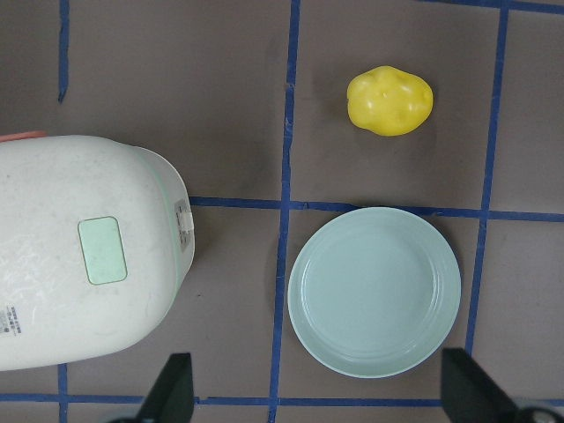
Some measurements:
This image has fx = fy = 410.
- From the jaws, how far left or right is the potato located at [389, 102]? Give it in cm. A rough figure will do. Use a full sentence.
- The TCP must translate sideways to align with the potato located at [389, 102], by 10 cm to the right.
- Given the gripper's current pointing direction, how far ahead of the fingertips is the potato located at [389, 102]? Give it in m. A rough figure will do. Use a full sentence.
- The forward offset of the potato located at [389, 102] from the gripper's fingertips along the approach axis is 0.28 m.
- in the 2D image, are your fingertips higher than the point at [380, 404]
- Yes.
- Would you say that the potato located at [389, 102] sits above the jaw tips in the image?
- Yes.
